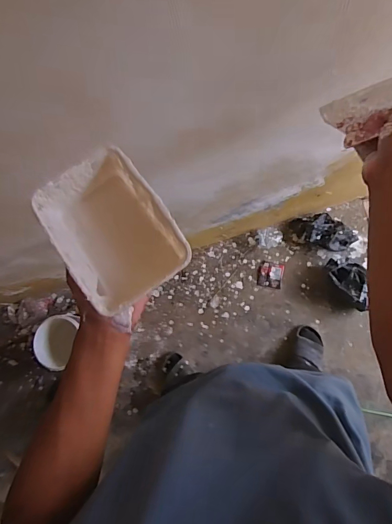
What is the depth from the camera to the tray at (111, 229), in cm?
45.1
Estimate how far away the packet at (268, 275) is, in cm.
141.6
